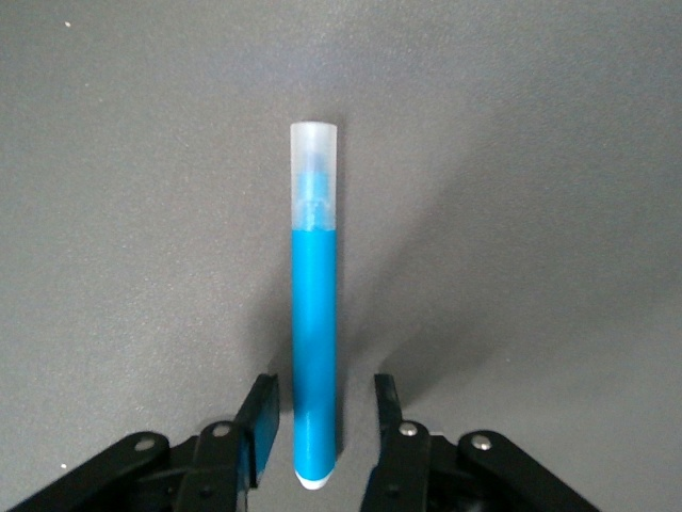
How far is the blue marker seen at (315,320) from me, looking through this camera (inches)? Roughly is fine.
Around 6 in
